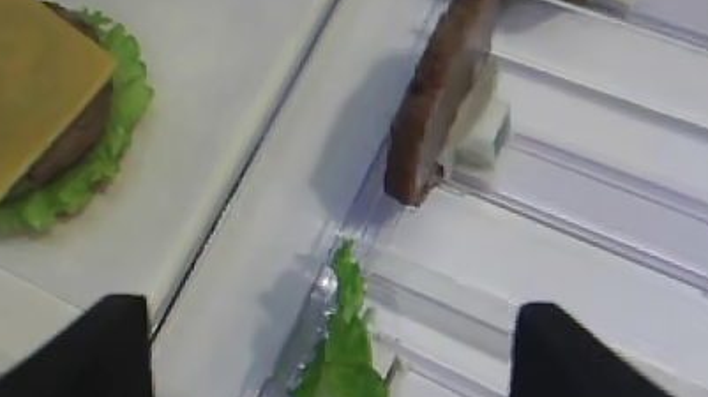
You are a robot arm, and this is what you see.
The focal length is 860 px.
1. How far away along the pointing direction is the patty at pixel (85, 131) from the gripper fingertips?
0.252 metres
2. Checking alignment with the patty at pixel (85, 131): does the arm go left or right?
left
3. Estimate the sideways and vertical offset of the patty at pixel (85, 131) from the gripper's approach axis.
left 0.111 metres / down 0.057 metres
